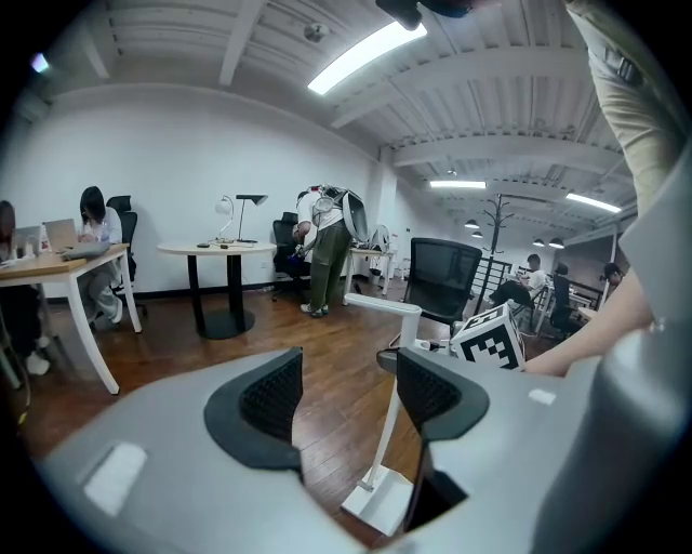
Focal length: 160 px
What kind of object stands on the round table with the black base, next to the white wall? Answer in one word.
Lamp

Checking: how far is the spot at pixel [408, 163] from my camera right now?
Roughly 9.4 feet.

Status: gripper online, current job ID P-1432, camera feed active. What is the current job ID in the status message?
Job ID P-1432

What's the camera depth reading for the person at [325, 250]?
Roughly 4.8 feet.

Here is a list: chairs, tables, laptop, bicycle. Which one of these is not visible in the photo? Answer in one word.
Bicycle

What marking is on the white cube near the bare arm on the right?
It has a black and white square pattern that looks like a printed tracking marker.

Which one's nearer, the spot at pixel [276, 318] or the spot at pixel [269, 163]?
The spot at pixel [276, 318].

